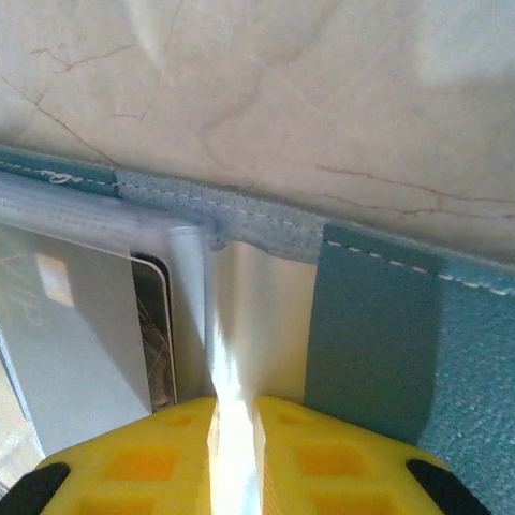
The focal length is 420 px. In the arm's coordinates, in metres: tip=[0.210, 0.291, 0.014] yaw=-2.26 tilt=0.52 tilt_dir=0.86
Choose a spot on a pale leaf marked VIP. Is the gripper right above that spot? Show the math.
Pale leaf marked VIP: at (62, 334)
Spot straight below the gripper: (237, 415)
Error right in the picture ≈ -0.040 m
Error up in the picture ≈ 0.015 m
Picture right, in the arm's axes = (cos(yaw), sin(yaw)) = (cos(-2.26), sin(-2.26)) = (-0.636, -0.772)
Picture up, in the arm's axes = (-sin(yaw), cos(yaw)) = (0.772, -0.636)
Move = error right × picture right + error up × picture up = -0.040 × (-0.636, -0.772) + 0.015 × (0.772, -0.636) = (0.037, 0.021) m
New position = tip + move = (0.210, 0.291) + (0.037, 0.021) = (0.247, 0.312) m
Distance to move = √(0.037² + 0.021²) = 0.043 m
Lined up (within 0.02 m)? 0.043 ≥ 0.02, so no
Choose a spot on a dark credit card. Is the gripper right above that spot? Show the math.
Dark credit card: at (153, 322)
Spot straight below the gripper: (237, 415)
Error right in the picture ≈ -0.013 m
Error up in the picture ≈ 0.027 m
Picture right, in the arm's axes = (cos(yaw), sin(yaw)) = (cos(-2.26), sin(-2.26)) = (-0.636, -0.772)
Picture up, in the arm's axes = (-sin(yaw), cos(yaw)) = (0.772, -0.636)
Move = error right × picture right + error up × picture up = -0.013 × (-0.636, -0.772) + 0.027 × (0.772, -0.636) = (0.029, -0.007) m
New position = tip + move = (0.210, 0.291) + (0.029, -0.007) = (0.239, 0.284) m
Distance to move = √(0.029² + (-0.007)²) = 0.030 m
Lined up (within 0.02 m)? 0.030 ≥ 0.02, so no
